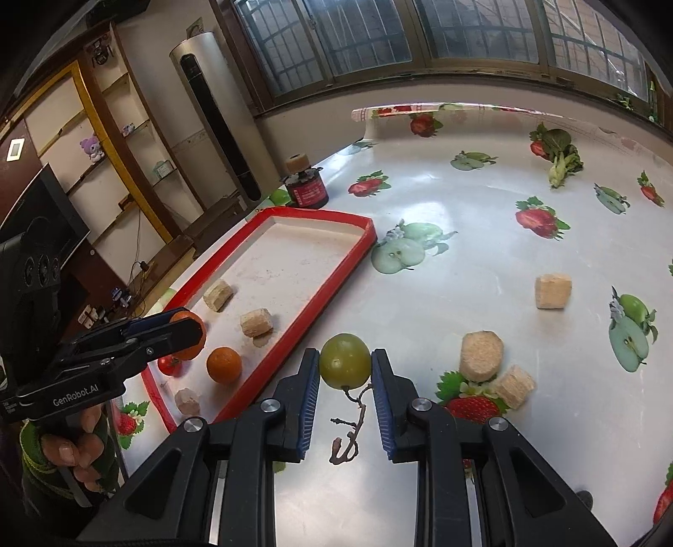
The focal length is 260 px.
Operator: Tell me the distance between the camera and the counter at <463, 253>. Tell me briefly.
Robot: Roughly 9.7 inches.
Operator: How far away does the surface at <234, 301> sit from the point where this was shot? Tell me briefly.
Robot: 11.9 inches.
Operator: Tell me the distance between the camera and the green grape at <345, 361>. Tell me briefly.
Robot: Roughly 4.5 inches from the viewpoint.
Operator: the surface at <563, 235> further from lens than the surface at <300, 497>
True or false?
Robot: True.
